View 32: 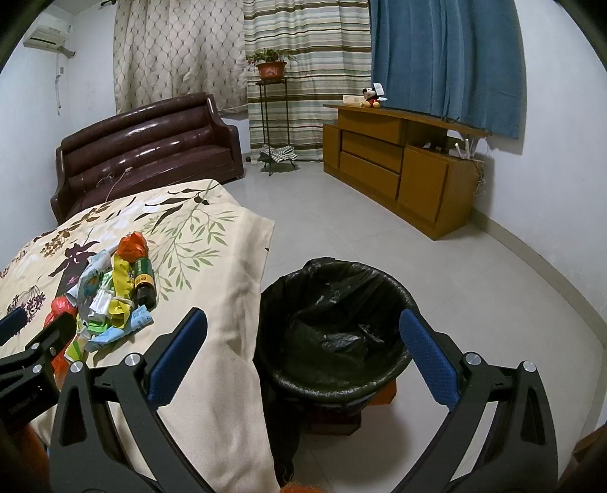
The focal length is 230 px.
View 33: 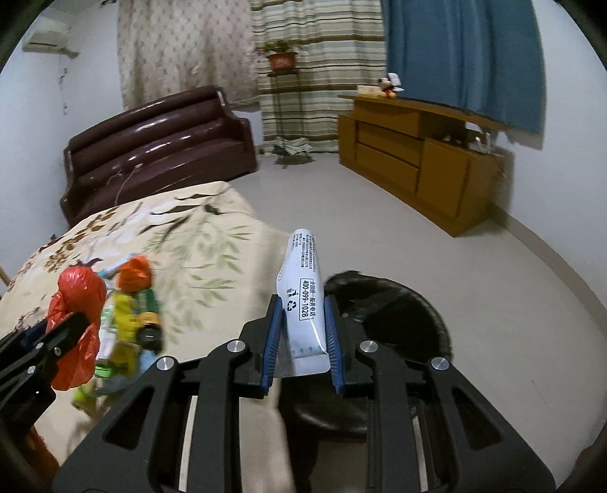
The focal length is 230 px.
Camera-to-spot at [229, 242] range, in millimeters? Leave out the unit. 286
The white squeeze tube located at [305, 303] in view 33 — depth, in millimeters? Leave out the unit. 115
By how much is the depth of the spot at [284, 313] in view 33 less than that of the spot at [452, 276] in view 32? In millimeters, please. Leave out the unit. 894
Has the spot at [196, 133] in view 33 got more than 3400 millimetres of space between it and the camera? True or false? false
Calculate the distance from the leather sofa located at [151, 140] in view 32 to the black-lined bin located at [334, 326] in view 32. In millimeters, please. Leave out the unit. 2502
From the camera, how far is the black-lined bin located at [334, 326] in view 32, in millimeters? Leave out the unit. 402
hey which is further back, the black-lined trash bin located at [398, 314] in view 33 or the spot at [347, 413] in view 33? black-lined trash bin located at [398, 314] in view 33
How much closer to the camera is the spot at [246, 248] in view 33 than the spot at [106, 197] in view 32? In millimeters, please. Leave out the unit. 1078
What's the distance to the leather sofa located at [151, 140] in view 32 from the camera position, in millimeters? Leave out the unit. 1866
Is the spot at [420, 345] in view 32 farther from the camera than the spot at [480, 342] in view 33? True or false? false
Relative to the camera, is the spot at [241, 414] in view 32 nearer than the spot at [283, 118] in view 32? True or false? true
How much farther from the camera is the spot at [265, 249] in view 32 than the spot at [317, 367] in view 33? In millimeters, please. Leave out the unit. 230
